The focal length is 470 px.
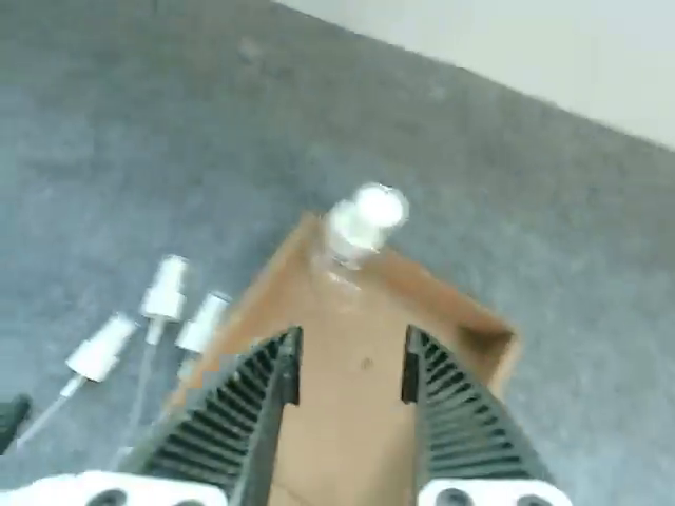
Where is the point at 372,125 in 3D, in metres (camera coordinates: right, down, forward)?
(0.018, -0.099, 0.369)

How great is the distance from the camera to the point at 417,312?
323mm

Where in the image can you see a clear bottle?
[353,258]

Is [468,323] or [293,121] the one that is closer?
[468,323]

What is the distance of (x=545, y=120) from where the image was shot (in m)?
0.376

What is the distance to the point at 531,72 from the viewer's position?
36.4cm

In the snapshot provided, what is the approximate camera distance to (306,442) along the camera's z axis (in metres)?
0.295

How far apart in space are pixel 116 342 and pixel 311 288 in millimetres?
126

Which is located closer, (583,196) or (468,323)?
(468,323)

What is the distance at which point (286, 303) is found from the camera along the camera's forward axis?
32.1cm

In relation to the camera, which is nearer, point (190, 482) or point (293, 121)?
point (190, 482)

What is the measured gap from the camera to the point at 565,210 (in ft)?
1.157

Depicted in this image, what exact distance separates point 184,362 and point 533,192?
0.901 feet

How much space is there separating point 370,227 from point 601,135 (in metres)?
0.272

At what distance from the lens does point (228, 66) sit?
0.381 meters

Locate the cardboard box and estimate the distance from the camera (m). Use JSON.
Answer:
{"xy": [464, 337], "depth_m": 0.319}

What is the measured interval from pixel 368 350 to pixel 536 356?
0.368ft

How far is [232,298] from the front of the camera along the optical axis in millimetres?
322

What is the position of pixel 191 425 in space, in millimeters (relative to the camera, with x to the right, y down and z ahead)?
(-29, 32, 88)
